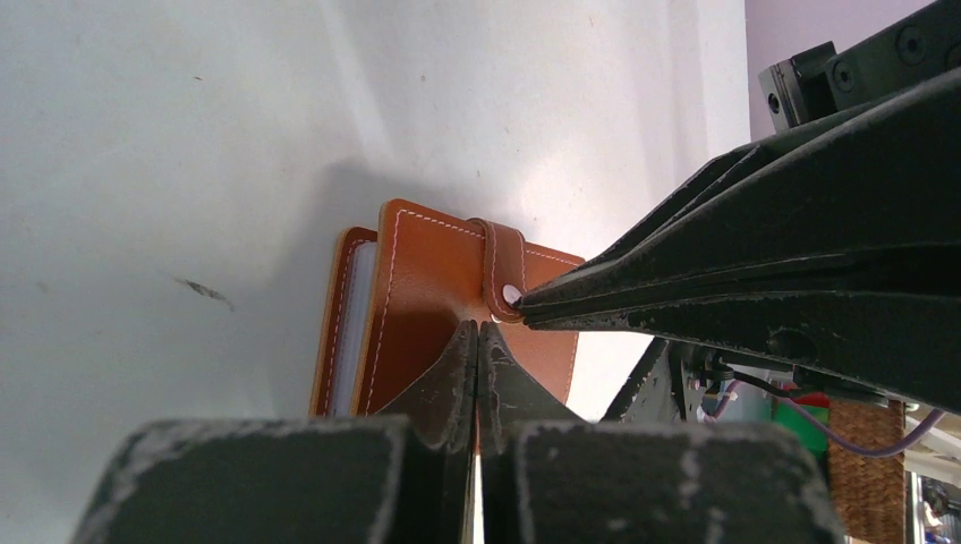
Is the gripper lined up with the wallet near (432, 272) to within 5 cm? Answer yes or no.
yes
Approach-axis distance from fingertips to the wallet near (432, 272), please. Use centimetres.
About 0.5 cm along the axis.
